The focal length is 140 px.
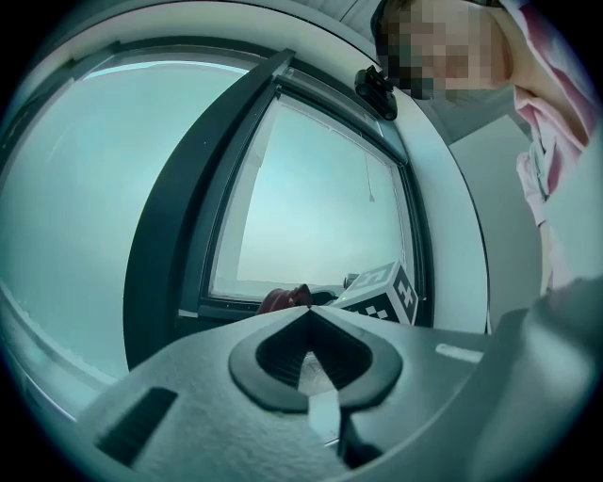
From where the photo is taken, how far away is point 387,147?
635mm

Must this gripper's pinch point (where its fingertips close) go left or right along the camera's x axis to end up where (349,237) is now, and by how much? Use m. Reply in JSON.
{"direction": "right", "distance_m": 0.148}

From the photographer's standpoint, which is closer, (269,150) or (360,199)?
(269,150)

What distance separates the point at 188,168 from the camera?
20.5cm

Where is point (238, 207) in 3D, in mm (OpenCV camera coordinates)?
(-170, -80, 346)

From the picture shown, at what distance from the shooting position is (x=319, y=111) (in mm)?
509

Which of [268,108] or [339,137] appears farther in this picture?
[339,137]

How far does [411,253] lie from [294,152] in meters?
0.689

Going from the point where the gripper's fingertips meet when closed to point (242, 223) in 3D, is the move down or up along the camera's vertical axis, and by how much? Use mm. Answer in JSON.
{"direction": "up", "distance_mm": 91}

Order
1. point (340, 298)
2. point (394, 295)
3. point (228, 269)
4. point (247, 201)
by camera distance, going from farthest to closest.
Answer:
1. point (247, 201)
2. point (228, 269)
3. point (340, 298)
4. point (394, 295)

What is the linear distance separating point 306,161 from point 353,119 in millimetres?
355

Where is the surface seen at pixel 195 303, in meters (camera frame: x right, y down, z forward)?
(-0.180, 0.108, 0.190)

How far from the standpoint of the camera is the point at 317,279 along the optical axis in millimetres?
392

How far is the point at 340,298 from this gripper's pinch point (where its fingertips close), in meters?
0.049

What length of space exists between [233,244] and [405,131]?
122.1 centimetres

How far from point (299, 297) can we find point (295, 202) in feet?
0.959

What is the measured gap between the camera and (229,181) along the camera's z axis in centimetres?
28.5

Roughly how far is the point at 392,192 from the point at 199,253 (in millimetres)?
897

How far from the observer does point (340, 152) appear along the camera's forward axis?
23.66 inches

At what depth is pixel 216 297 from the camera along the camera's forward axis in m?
0.249

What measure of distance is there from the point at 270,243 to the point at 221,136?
27.8 centimetres

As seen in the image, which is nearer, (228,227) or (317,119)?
(228,227)

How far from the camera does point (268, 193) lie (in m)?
0.395

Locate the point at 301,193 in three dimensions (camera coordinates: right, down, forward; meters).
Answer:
(-0.008, -0.144, 0.445)

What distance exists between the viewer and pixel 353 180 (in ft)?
1.924

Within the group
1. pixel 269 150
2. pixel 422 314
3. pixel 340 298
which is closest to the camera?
pixel 340 298

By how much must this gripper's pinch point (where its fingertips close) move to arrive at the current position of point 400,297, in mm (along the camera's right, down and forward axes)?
(88, 6, 11)
